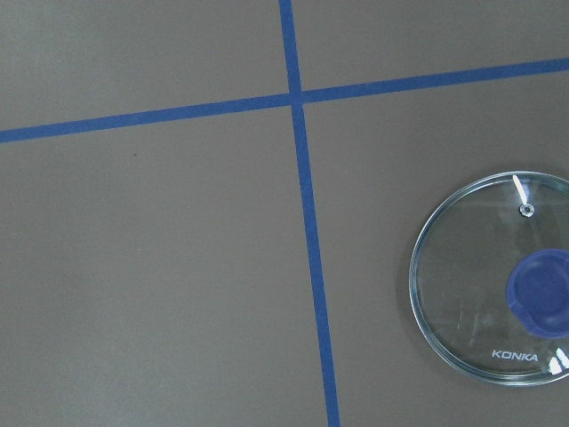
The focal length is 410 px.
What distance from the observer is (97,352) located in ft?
1.185

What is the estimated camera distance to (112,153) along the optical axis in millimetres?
351

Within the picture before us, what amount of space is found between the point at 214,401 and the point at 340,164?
0.231 meters

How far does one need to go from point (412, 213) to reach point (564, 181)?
0.389 feet

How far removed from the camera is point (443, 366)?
0.349 meters

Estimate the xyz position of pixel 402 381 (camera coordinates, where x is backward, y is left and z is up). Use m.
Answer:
(-0.350, -0.100, -0.141)

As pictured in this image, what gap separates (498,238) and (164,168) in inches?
11.13

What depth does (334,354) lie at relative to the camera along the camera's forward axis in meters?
0.352

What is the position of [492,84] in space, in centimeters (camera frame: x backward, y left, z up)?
(-33.4, -16.9, 10.6)

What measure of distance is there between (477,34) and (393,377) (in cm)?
29.2

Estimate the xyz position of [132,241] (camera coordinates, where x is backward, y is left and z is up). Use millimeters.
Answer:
(-355, 131, -23)

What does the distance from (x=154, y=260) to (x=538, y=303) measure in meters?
0.300

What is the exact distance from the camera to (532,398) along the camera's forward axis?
34.6cm

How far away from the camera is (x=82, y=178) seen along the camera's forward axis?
0.354m

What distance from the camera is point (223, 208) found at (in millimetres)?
350

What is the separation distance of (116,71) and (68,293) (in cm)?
19.5

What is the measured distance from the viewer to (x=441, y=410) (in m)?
0.350

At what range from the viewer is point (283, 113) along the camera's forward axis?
34.3 cm
